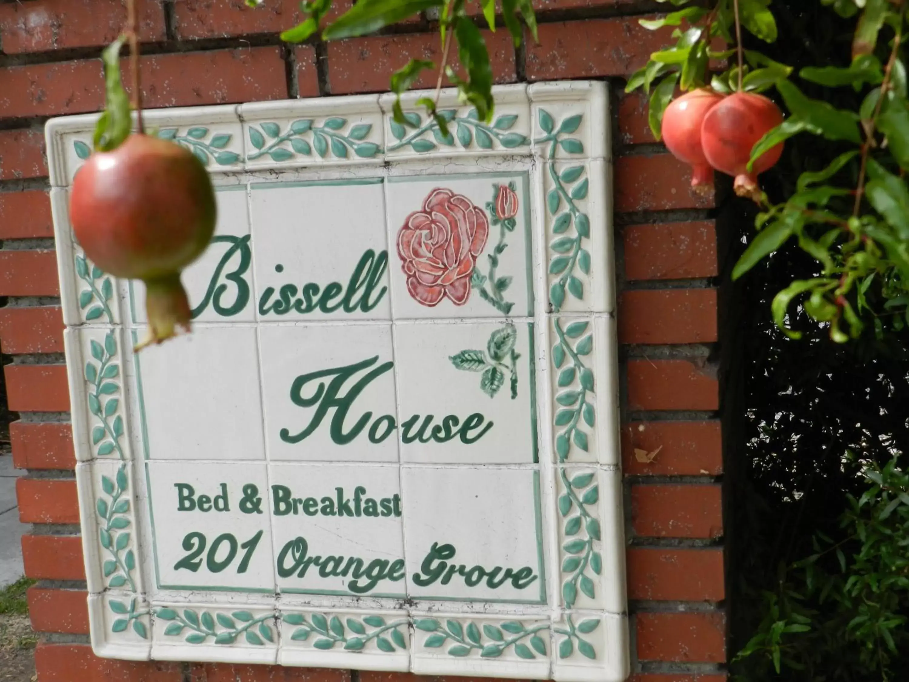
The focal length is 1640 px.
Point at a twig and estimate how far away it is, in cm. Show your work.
Location: (874, 120)
Edge pixels: (853, 216), (902, 16)
Size in the image = √((902 - 853)² + (216 - 16)²) = 206 px
Physical size ≈ 13.0 cm
Distance from the camera = focal length · physical size / size in the image = 1640 · 13.0 / 206 = 103.5 cm
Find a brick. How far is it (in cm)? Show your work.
Location: (395, 54)
Edge pixels: (328, 65), (514, 52)
Size in the image = √((514 - 328)² + (65 - 52)²) = 186 px
Physical size ≈ 18.3 cm
Distance from the camera = focal length · physical size / size in the image = 1640 · 18.3 / 186 = 161.4 cm
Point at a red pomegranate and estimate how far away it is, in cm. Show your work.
Location: (145, 222)
Edge pixels: (127, 138), (171, 335)
Size in the image = √((171 - 127)² + (335 - 138)²) = 202 px
Physical size ≈ 10.6 cm
Distance from the camera = focal length · physical size / size in the image = 1640 · 10.6 / 202 = 86.1 cm
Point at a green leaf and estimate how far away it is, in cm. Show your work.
Location: (113, 102)
Edge pixels: (111, 149), (121, 35)
Size in the image = √((121 - 111)² + (149 - 35)²) = 114 px
Physical size ≈ 6.0 cm
Distance from the camera = focal length · physical size / size in the image = 1640 · 6.0 / 114 = 86.3 cm
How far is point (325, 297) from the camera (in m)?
1.67
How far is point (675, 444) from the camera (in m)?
1.62
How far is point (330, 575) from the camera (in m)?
1.71
